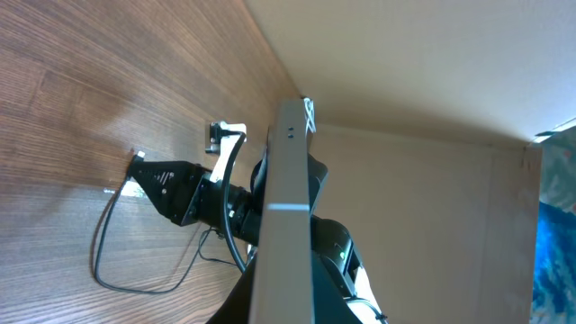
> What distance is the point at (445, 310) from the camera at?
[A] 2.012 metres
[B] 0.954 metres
B
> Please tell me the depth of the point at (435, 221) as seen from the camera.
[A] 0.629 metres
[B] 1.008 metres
B
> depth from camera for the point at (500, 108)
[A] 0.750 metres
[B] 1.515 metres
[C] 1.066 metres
A
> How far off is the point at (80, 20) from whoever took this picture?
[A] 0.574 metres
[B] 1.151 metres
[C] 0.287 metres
C
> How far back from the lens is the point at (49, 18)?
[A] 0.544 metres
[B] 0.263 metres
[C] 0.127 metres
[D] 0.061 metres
B
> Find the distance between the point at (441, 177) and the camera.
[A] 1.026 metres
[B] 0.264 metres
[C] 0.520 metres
A
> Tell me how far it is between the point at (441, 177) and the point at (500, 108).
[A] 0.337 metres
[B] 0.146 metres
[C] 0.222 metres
A
